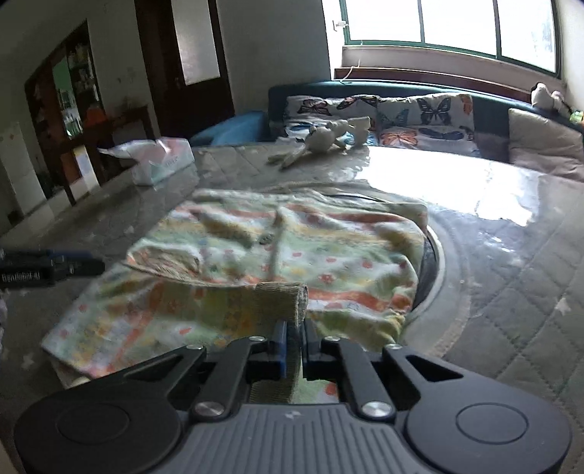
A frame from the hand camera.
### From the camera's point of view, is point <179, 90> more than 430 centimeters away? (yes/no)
no

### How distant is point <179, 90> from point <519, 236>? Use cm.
Looks like 286 centimeters.

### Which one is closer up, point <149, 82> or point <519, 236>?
Pretty sure it's point <519, 236>.

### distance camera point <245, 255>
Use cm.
About 29 centimeters from the camera.

